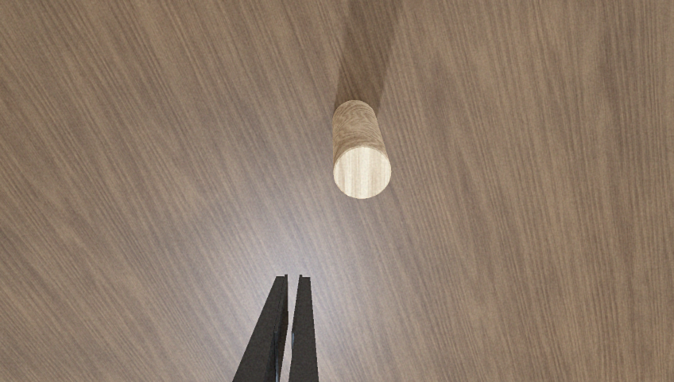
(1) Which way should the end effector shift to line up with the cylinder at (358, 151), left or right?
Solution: right
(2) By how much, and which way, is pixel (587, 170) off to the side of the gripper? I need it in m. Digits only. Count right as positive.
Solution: +0.151
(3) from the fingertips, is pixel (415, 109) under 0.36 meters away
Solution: Yes
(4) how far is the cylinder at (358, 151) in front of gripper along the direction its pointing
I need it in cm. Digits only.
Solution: 7.3
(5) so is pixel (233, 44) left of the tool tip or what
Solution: Yes
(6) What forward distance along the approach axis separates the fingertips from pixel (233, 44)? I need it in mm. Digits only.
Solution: 140
